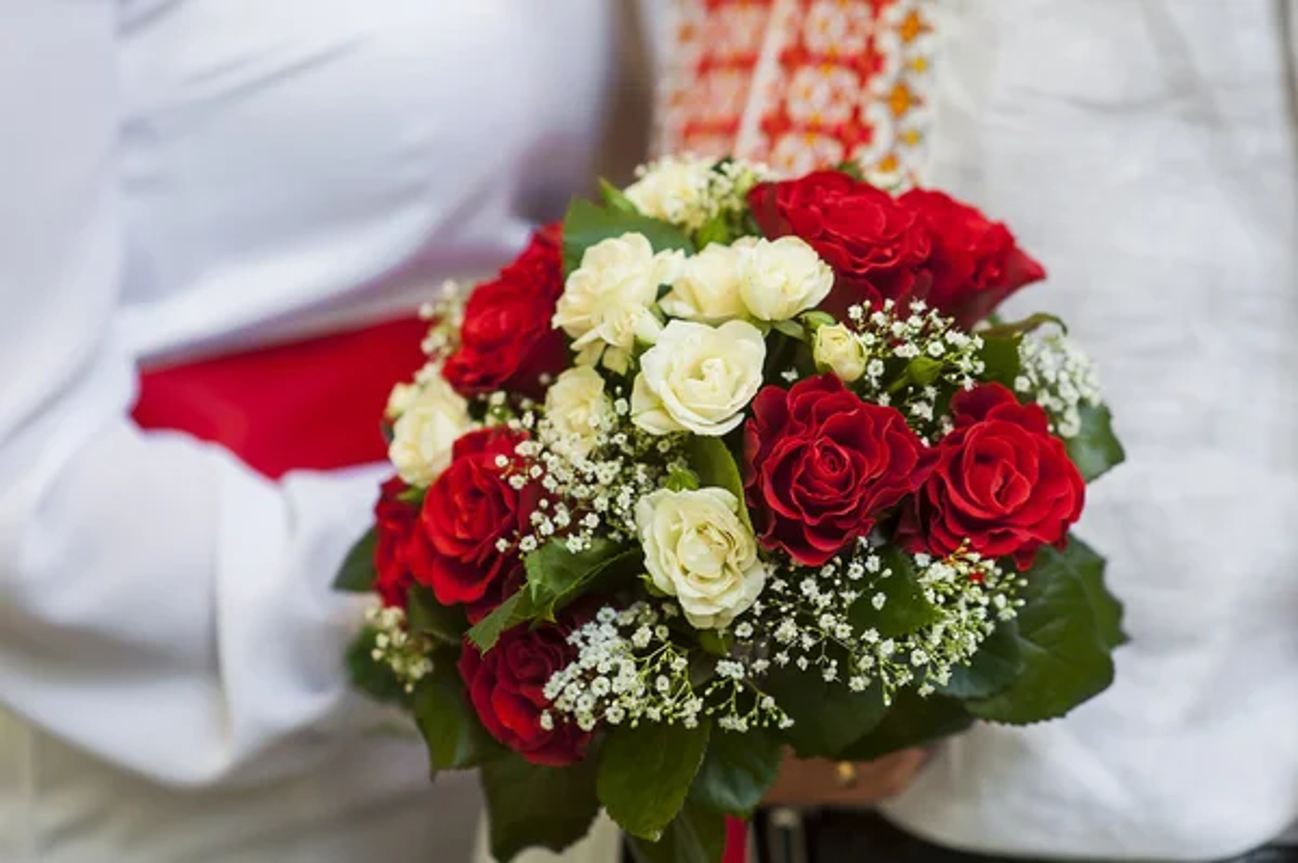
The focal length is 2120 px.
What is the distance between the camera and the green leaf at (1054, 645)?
~29.5 inches

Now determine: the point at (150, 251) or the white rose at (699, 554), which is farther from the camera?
The point at (150, 251)

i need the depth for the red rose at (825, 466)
~26.1 inches

